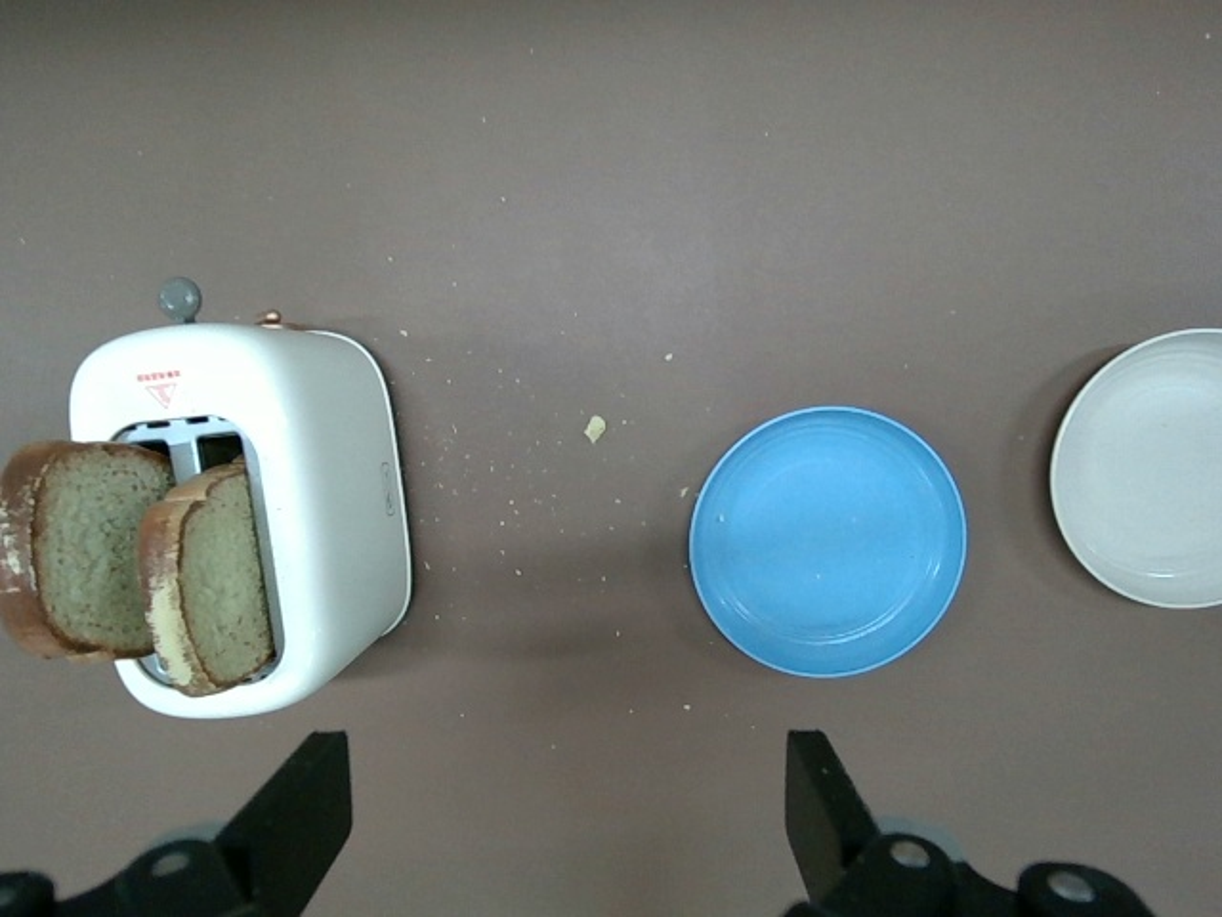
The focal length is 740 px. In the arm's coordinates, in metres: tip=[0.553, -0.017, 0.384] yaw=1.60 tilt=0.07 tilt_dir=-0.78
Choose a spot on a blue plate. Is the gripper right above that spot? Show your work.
Blue plate: at (829, 526)
Where the gripper would land: (630, 478)
Error right in the image ≈ 0.148 m
Error up in the image ≈ -0.037 m
Image right, in the arm's axes = (cos(yaw), sin(yaw)) = (cos(1.60), sin(1.60)) = (-0.029, 1.000)
Image up, in the arm's axes = (-sin(yaw), cos(yaw)) = (-1.000, -0.029)
Move = error right * image right + error up * image up = 0.148 * (-0.029, 1.000) + (-0.037) * (-1.000, -0.029) = (0.033, 0.149) m
New position = tip + move = (0.553, -0.017) + (0.033, 0.149) = (0.586, 0.132) m
Distance to move = sqrt(0.033^2 + 0.149^2) = 0.153 m
Lined up (within 0.02 m)? 0.153 >= 0.02, so no
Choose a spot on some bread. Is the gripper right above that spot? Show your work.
Bread: at (73, 497)
Where the gripper would land: (630, 478)
Error right in the image ≈ -0.251 m
Error up in the image ≈ 0.029 m (measured in the arm's xy plane; from this camera angle, the point appears below the landing spot)
Image right, in the arm's axes = (cos(yaw), sin(yaw)) = (cos(1.60), sin(1.60)) = (-0.029, 1.000)
Image up, in the arm's axes = (-sin(yaw), cos(yaw)) = (-1.000, -0.029)
Move = error right * image right + error up * image up = -0.251 * (-0.029, 1.000) + 0.029 * (-1.000, -0.029) = (-0.022, -0.252) m
New position = tip + move = (0.553, -0.017) + (-0.022, -0.252) = (0.531, -0.269) m
Distance to move = sqrt((-0.022)^2 + (-0.252)^2) = 0.253 m
Lined up (within 0.02 m)? 0.253 >= 0.02, so no
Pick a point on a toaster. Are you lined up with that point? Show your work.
Toaster: at (281, 396)
Where the gripper would land: (630, 478)
Error right in the image ≈ -0.183 m
Error up in the image ≈ 0.071 m
Image right, in the arm's axes = (cos(yaw), sin(yaw)) = (cos(1.60), sin(1.60)) = (-0.029, 1.000)
Image up, in the arm's axes = (-sin(yaw), cos(yaw)) = (-1.000, -0.029)
Move = error right * image right + error up * image up = -0.183 * (-0.029, 1.000) + 0.071 * (-1.000, -0.029) = (-0.066, -0.185) m
New position = tip + move = (0.553, -0.017) + (-0.066, -0.185) = (0.487, -0.202) m
Distance to move = sqrt((-0.066)^2 + (-0.185)^2) = 0.196 m
Lined up (within 0.02 m)? 0.196 >= 0.02, so no
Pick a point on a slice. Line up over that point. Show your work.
Slice: at (201, 568)
Where the gripper would land: (630, 478)
Error right in the image ≈ -0.199 m
Error up in the image ≈ -0.007 m
Image right, in the arm's axes = (cos(yaw), sin(yaw)) = (cos(1.60), sin(1.60)) = (-0.029, 1.000)
Image up, in the arm's axes = (-sin(yaw), cos(yaw)) = (-1.000, -0.029)
Move = error right * image right + error up * image up = -0.199 * (-0.029, 1.000) + (-0.007) * (-1.000, -0.029) = (0.013, -0.199) m
New position = tip + move = (0.553, -0.017) + (0.013, -0.199) = (0.566, -0.216) m
Distance to move = sqrt(0.013^2 + (-0.199)^2) = 0.199 m
Lined up before moving (within 0.02 m)? 0.199 >= 0.02, so no
